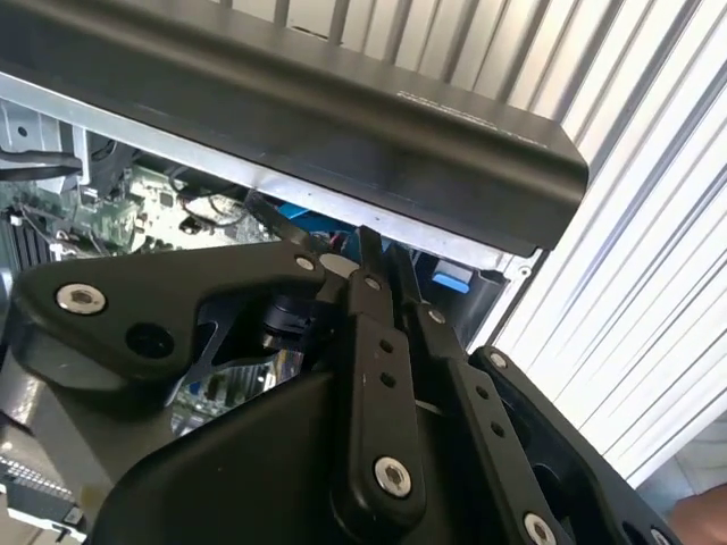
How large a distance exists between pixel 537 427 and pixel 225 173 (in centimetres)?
14.5

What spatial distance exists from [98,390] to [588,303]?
1.280 feet

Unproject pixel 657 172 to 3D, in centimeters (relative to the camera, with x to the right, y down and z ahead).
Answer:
(20.8, -7.0, 31.4)

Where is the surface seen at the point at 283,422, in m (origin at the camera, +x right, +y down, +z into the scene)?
(-0.013, 0.024, 0.072)

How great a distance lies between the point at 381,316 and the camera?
0.368 ft

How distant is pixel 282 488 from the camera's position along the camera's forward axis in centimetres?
6.2

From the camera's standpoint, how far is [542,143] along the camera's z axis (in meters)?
0.168

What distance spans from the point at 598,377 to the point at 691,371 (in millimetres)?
76

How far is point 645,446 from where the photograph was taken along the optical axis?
0.453 meters

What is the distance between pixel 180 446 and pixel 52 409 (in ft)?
0.065

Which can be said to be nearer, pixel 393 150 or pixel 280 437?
pixel 280 437

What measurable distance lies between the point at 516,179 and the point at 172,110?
131 millimetres

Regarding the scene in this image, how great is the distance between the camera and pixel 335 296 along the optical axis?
116 mm

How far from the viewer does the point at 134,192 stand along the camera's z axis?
0.378m

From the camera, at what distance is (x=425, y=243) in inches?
7.06

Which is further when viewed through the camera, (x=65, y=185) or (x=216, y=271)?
(x=65, y=185)

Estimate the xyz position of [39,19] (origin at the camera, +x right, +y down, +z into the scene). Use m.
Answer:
(-0.117, -0.091, 0.161)

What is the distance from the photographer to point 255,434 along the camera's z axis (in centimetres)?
6.8

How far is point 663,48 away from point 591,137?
0.064 metres

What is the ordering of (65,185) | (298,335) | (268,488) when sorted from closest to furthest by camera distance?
(268,488) → (298,335) → (65,185)

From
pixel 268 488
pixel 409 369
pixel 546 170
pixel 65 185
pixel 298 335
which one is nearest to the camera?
pixel 268 488

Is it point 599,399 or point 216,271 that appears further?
point 599,399

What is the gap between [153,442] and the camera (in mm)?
65
